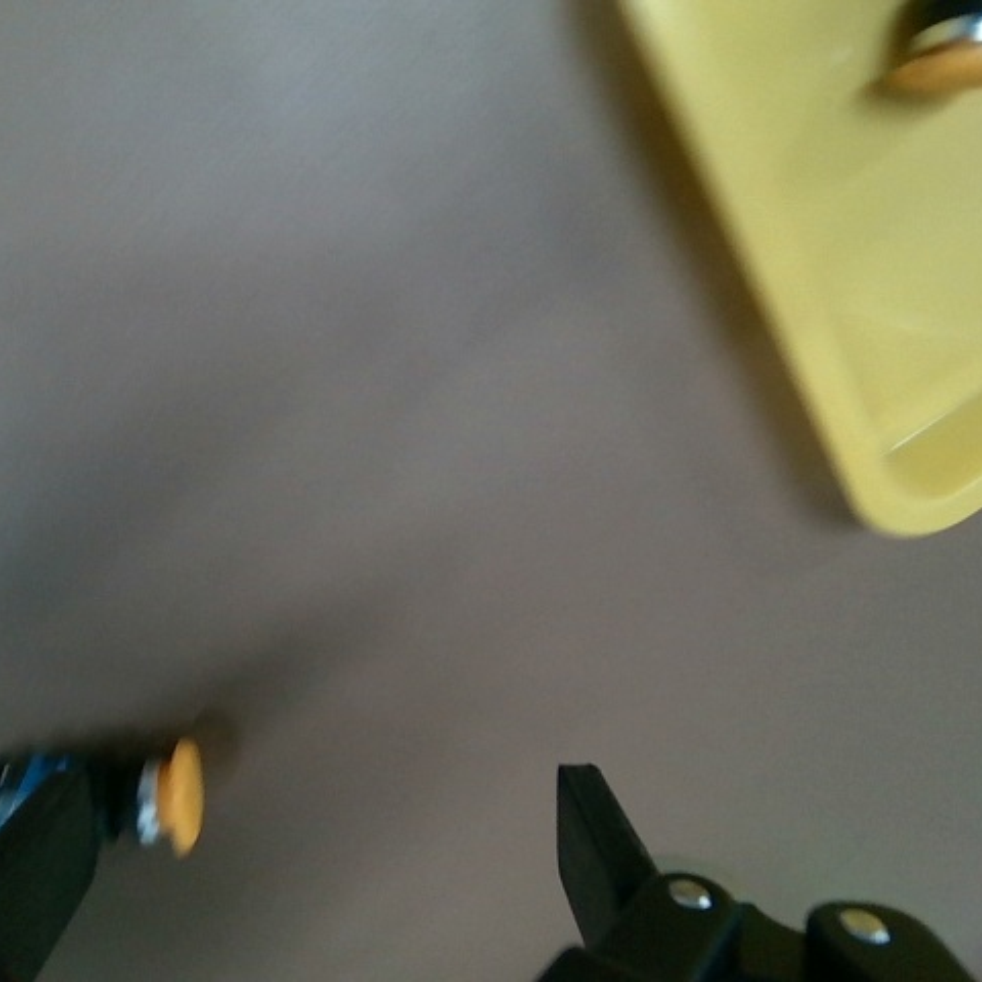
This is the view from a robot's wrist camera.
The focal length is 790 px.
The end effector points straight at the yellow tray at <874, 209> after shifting 0.193 meters right and 0.148 meters up.
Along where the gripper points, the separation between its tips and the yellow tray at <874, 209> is 0.138 meters.
